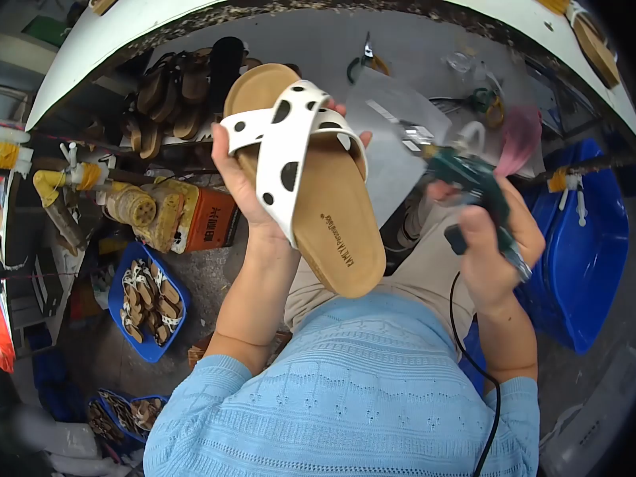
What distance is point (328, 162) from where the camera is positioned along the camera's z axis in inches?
8.35

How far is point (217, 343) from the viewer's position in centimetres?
30.8

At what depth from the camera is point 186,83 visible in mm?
442

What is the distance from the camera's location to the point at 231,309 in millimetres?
301

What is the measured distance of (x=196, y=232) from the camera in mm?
772

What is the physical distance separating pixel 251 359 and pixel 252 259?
148 millimetres

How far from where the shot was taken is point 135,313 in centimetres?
99.4

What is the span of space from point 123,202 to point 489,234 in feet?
2.66

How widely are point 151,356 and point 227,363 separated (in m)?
1.26

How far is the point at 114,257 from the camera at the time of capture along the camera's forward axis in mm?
1091

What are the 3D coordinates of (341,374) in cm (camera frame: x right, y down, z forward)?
(2.4, 12.3, 19.8)

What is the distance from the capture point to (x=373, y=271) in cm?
23.5

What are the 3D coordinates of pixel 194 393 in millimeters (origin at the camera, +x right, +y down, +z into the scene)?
(-122, 160, 190)

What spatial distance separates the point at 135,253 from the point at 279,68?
1262 mm

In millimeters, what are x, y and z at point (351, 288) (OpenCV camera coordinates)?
(32, 46, 223)

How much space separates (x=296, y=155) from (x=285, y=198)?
0.111 ft

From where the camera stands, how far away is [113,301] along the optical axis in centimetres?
104.7
